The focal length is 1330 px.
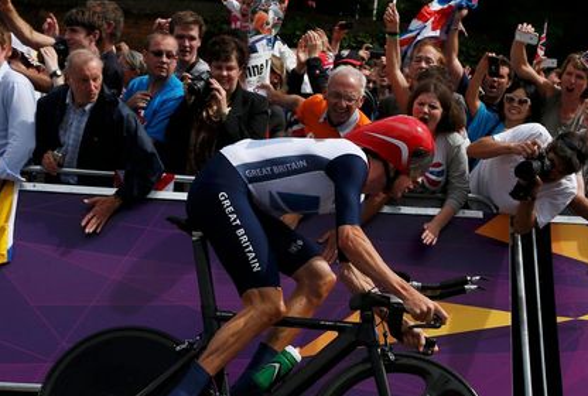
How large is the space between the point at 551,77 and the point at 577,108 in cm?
97

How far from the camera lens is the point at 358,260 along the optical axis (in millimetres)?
5550

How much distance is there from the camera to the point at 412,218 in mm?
8093

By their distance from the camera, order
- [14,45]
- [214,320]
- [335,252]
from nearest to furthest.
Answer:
[214,320] < [335,252] < [14,45]

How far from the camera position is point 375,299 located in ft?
18.8

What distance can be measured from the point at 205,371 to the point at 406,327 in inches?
35.5

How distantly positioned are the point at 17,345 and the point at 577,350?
11.2ft

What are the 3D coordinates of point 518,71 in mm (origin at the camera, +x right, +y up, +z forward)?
(1605, 906, 9533)

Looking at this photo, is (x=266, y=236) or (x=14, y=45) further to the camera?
(x=14, y=45)

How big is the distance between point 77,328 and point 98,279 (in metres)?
0.32

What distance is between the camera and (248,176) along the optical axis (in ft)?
19.5

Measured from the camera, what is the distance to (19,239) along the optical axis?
788cm

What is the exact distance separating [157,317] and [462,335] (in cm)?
186

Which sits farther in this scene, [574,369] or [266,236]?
[574,369]

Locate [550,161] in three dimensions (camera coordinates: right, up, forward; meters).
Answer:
(1.45, 0.20, 7.51)

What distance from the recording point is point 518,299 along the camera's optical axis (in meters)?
8.19

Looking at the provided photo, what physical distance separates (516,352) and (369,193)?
2699 mm

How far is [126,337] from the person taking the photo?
19.4ft

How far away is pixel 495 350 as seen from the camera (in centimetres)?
813

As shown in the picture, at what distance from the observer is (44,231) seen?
25.9 feet

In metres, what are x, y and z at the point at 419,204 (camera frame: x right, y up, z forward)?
(0.78, -0.04, 8.23)

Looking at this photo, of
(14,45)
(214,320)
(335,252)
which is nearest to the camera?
(214,320)
